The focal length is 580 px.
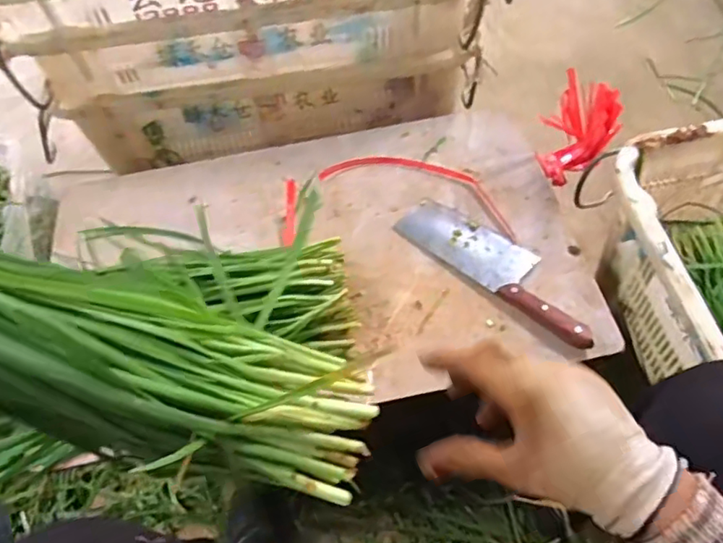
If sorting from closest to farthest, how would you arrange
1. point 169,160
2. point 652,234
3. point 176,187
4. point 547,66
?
1. point 652,234
2. point 176,187
3. point 169,160
4. point 547,66

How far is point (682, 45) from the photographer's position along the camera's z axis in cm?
129.0

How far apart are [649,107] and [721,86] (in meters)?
0.17

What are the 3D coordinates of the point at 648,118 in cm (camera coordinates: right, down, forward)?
(62.6, -33.3, 124.3)

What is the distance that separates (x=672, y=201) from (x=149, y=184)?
2.479 feet

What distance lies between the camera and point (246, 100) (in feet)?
2.93

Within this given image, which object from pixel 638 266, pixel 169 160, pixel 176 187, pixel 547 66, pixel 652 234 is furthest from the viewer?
pixel 547 66

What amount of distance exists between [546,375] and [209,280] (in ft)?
1.43

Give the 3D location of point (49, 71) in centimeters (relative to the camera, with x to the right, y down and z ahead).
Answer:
(-43.7, -28.0, 82.8)

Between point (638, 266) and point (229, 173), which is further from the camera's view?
point (229, 173)

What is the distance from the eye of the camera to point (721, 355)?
0.56 m

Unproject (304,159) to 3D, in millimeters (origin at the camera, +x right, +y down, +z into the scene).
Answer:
(-82, -162, 844)

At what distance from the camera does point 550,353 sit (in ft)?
2.12

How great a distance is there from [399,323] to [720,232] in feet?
1.54

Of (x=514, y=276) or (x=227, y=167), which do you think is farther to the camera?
(x=227, y=167)

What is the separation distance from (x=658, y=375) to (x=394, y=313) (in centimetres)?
35.6

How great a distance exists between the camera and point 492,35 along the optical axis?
1.45 m

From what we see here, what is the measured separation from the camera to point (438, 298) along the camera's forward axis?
2.276 feet

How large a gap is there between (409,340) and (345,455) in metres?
0.34

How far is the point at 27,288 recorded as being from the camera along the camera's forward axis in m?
0.28

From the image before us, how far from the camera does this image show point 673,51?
1.29 m

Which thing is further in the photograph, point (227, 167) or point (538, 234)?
point (227, 167)

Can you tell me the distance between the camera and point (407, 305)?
69.8 centimetres
